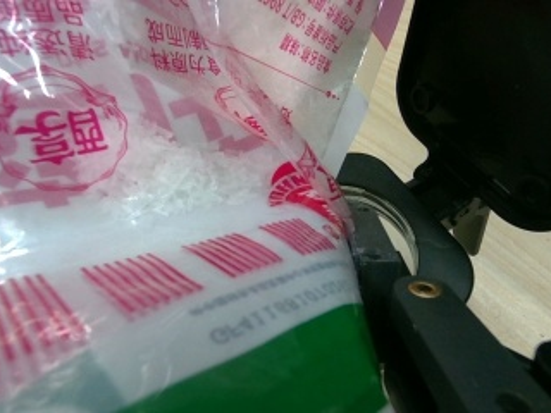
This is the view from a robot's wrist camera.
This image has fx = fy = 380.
> Please give distance of the point at (x=500, y=224) from the point at (x=350, y=181).
A. 12 centimetres
B. 23 centimetres
A
> What's the camera depth reading for the point at (x=481, y=131)?
A. 22 centimetres
B. 11 centimetres
C. 45 centimetres
D. 5 centimetres
B
> From where this photo was taken, how far away is the point at (x=500, y=224)?
A. 20 centimetres
B. 39 centimetres
C. 27 centimetres
D. 14 centimetres
A
> the depth at the point at (x=470, y=241)?
A. 16 centimetres
B. 10 centimetres
A
> Tell me if the point at (x=469, y=334) is beyond 3 centimetres from the camera.
A. Yes
B. No
A
